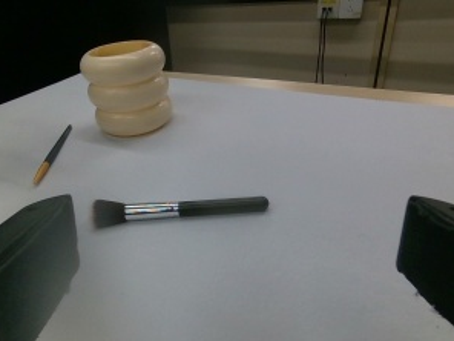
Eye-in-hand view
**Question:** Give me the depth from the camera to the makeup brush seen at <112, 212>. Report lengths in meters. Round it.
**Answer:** 0.28

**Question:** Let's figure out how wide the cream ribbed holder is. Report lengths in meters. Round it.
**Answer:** 0.10

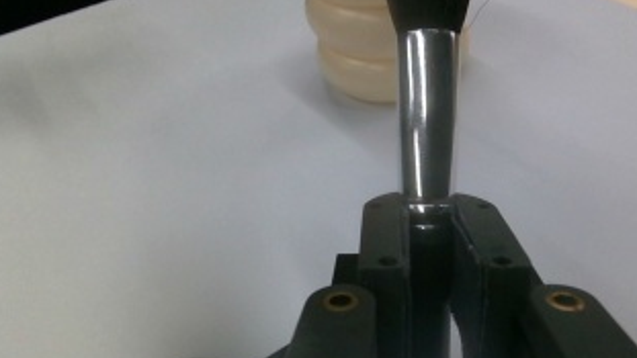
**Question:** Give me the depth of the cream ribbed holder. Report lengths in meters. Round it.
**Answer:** 0.24

